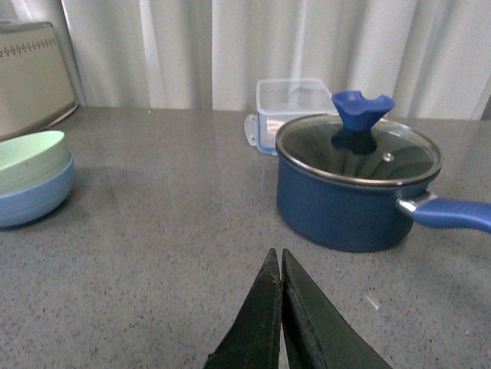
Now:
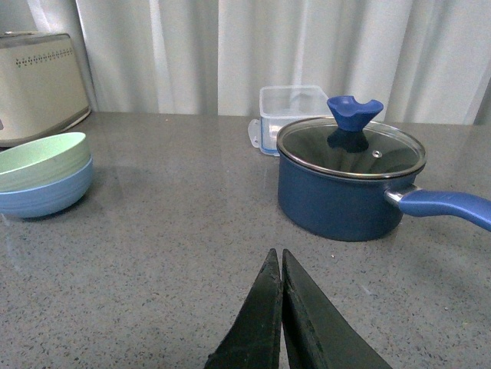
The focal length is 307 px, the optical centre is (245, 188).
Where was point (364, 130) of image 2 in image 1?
[373, 129]
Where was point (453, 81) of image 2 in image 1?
[461, 74]
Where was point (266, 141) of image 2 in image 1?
[264, 138]
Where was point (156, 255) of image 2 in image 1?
[141, 270]
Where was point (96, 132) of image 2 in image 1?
[82, 129]
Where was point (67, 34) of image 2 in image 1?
[50, 23]
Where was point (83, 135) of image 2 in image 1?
[61, 135]
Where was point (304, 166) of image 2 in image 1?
[306, 170]
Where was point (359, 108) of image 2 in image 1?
[367, 104]
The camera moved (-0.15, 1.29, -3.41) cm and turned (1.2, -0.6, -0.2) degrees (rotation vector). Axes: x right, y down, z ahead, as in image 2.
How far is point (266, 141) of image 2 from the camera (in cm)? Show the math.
Match in image 1: (264, 138)
Lens distortion: small
Without the rotation = (264, 138) rotated by (-1.2, 0.6, 0.2) degrees = (267, 145)
Shift in y = 145 - 141 = 4 px, too small to triangulate
Depth by eye: about 53.6 cm
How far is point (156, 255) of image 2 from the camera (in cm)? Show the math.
Match in image 1: (141, 270)
Lens distortion: small
Without the rotation = (141, 270) rotated by (-1.2, 0.6, 0.2) degrees = (144, 276)
Shift in y = 276 - 255 = 21 px
Pixels from centre = 276 - 188 = 88 px
Depth = (focal length * move down - pixels from centre * move ahead) / shift = (307 * 1.29 - 88 * (-3.41)) / 21 = (396.03 - (-300.08)) / 21 = 696.11 / 21 = 33.1 cm
